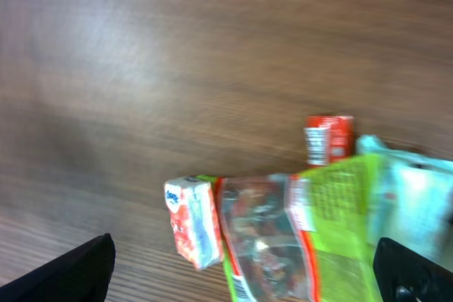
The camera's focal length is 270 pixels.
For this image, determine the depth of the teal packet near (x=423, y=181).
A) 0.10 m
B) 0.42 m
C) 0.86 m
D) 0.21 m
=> D) 0.21 m
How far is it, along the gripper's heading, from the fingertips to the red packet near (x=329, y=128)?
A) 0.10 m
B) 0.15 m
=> B) 0.15 m
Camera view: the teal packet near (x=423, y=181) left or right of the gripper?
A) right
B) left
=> A) right
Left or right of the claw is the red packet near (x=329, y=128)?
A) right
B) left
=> A) right
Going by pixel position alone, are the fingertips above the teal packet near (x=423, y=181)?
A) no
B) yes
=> A) no
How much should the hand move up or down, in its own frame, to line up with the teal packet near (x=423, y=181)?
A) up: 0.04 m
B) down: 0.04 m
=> B) down: 0.04 m
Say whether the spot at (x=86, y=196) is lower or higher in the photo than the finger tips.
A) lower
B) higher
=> B) higher
